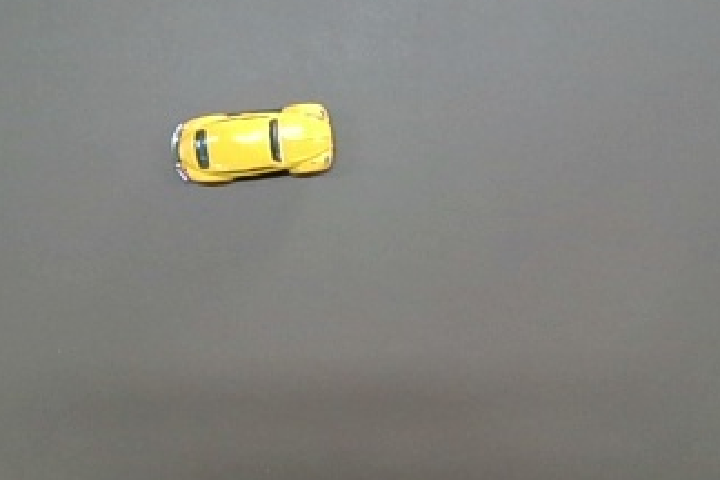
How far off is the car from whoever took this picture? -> 59.1 centimeters
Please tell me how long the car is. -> 11.0 centimeters
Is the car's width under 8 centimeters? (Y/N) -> Y
